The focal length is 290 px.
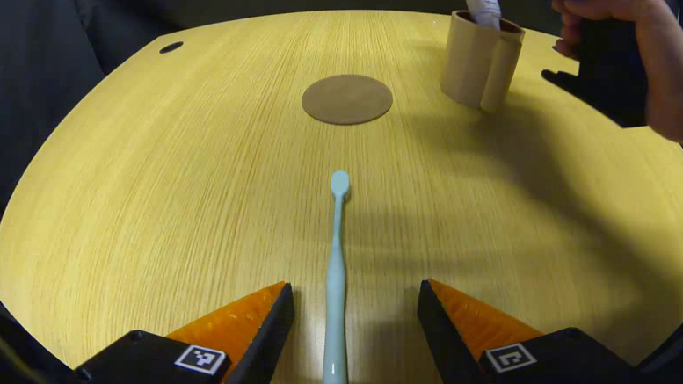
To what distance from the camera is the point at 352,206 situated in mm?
207

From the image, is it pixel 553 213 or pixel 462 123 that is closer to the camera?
pixel 553 213

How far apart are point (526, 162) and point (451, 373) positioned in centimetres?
22.5

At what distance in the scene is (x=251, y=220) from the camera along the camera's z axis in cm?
20.3

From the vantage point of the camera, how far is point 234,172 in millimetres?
233

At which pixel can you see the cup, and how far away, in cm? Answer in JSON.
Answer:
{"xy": [481, 61], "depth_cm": 22.5}

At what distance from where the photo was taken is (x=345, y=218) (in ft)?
0.660

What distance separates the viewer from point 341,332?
14.6 cm

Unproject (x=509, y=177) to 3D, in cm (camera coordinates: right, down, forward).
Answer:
(14.6, -1.4, 21.5)

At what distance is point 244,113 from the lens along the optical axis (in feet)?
0.928

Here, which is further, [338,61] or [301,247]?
[338,61]

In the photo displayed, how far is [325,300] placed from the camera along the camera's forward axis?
0.165 m

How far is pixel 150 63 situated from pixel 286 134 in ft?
1.442

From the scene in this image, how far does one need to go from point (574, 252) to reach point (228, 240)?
271 mm

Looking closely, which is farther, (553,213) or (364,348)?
(553,213)

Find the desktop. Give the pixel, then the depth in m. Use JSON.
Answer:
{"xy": [151, 206], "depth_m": 0.215}

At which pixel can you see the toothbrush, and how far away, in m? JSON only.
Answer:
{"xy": [336, 293], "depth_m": 0.159}

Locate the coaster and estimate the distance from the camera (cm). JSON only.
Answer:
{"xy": [347, 98], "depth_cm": 28.6}

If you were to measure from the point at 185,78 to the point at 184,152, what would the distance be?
0.197m

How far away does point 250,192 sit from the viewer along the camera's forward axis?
0.219 metres

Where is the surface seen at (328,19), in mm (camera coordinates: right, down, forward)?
(-34, -394, 471)
